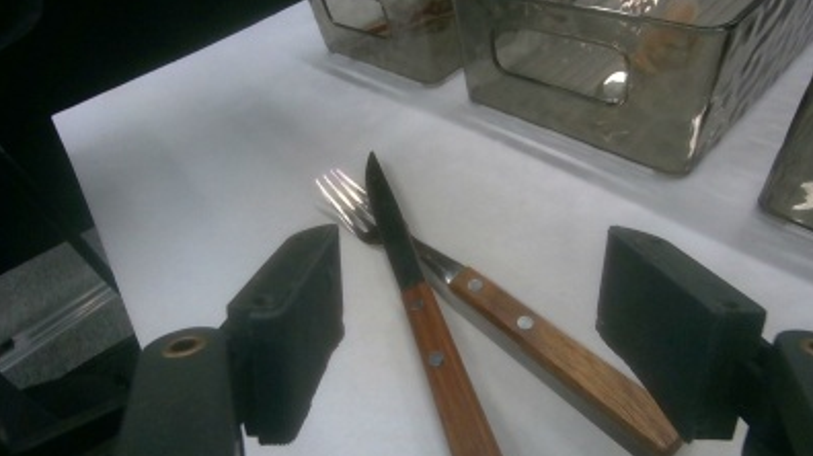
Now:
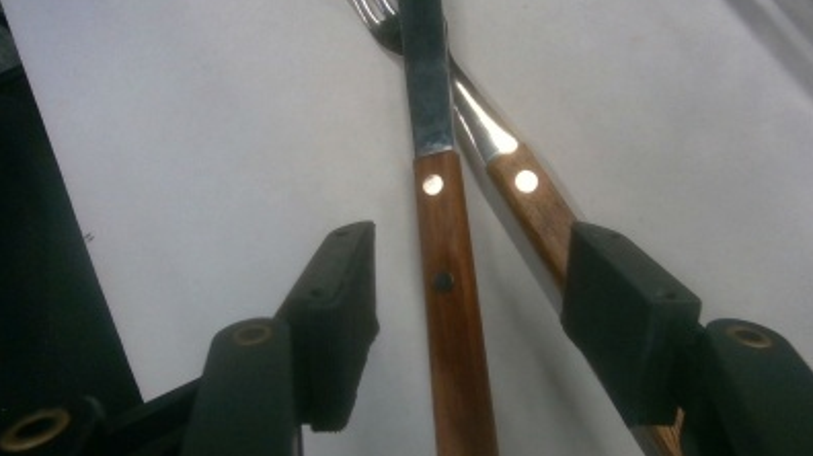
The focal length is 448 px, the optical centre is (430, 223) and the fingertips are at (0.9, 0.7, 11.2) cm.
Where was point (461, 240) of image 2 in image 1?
[442, 330]
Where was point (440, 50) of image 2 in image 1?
[405, 232]
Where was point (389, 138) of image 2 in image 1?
[383, 294]
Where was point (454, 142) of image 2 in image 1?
[425, 280]
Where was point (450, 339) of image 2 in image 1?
[449, 392]
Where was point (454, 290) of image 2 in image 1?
[445, 361]
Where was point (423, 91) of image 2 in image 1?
[400, 256]
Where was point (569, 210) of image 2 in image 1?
[508, 294]
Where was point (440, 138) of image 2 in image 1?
[416, 279]
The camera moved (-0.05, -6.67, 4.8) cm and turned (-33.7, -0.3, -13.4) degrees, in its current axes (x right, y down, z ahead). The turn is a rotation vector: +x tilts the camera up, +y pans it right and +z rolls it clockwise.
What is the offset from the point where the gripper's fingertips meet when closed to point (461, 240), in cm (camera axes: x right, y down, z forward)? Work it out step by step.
Same point in image 1: (442, 330)
Lens distortion: small
With the camera's turn undone = (442, 330) rotated by (33.7, 0.3, 13.4) degrees = (451, 60)
Parallax in y = 60 - 240 = -180 px
Pixels from centre = 60 - 223 = -163 px
Depth = (focal length · move down - pixels from centre · move ahead) / parallax = (448 · (-6.67) - (-163) · 4.8) / (-180) = (-2988.16 - (-782.4)) / (-180) = -2205.76 / (-180) = 12.3 cm
Right of the camera = (x - centre x) · depth / focal length = (461 - 430) · 12.3 / 448 = 0.9 cm
Down from the camera = (y - centre y) · depth / focal length = (240 - 223) · 12.3 / 448 = 0.5 cm
From the fingertips = (right, down, depth) - fingertips = (0.9, 0.5, 12.3) - (0.9, 0.7, 11.2) = (0.0, -0.2, 1.1) cm
Between the fingers? maybe
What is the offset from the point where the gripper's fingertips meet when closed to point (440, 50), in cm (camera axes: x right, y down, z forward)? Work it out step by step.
Same point in image 1: (405, 232)
Lens distortion: small
With the camera's turn undone = (405, 232) rotated by (33.7, 0.3, 13.4) degrees = (437, -68)
Parallax in y = -68 - 50 = -118 px
Pixels from centre = -68 - 223 = -291 px
Depth = (focal length · move down - pixels from centre · move ahead) / parallax = (448 · (-6.67) - (-291) · 4.8) / (-118) = (-2988.16 - (-1396.8)) / (-118) = -1591.36 / (-118) = 13.5 cm
Right of the camera = (x - centre x) · depth / focal length = (440 - 430) · 13.5 / 448 = 0.3 cm
Down from the camera = (y - centre y) · depth / focal length = (50 - 223) · 13.5 / 448 = -5.2 cm
From the fingertips = (right, down, depth) - fingertips = (0.3, -5.2, 13.5) - (0.9, 0.7, 11.2) = (-0.6, -5.9, 2.3) cm
Between the fingers? no
